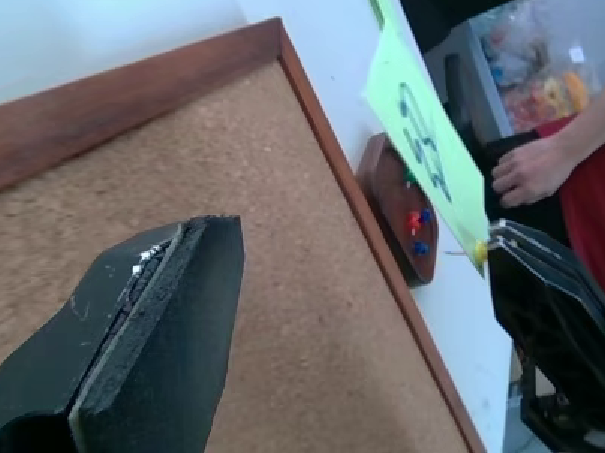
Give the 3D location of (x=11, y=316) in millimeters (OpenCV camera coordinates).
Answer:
(-66, 20, 142)

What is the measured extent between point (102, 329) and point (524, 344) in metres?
0.16

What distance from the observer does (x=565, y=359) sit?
18.5cm

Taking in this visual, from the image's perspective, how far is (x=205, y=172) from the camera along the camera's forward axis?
8.59 inches

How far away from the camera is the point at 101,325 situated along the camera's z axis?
0.07 metres

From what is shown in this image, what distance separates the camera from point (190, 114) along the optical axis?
0.22 m

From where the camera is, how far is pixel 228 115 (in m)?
0.24

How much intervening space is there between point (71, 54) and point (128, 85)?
19mm

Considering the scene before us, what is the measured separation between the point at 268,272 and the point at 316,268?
0.124 ft

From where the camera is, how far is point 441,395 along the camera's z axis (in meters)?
0.36

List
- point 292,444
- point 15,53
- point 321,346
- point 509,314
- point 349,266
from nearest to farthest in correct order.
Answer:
point 15,53, point 509,314, point 292,444, point 321,346, point 349,266

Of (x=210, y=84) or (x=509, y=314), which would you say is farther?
(x=210, y=84)

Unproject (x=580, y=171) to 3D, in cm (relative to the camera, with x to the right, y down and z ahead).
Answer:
(43.1, -8.5, 87.4)

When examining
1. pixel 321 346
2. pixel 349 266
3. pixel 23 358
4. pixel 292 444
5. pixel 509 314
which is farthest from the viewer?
pixel 349 266

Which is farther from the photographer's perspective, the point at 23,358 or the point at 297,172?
the point at 297,172

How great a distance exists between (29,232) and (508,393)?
48.3 centimetres

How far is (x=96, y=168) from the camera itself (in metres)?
0.17

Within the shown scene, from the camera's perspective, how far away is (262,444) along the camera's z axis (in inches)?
8.01

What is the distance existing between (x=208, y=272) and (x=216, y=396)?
20 millimetres

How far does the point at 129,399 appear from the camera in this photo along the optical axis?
64mm

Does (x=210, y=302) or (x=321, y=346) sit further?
(x=321, y=346)

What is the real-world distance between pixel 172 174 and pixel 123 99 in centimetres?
2.9

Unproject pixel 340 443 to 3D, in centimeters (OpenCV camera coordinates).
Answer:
(1.6, 8.8, 24.4)
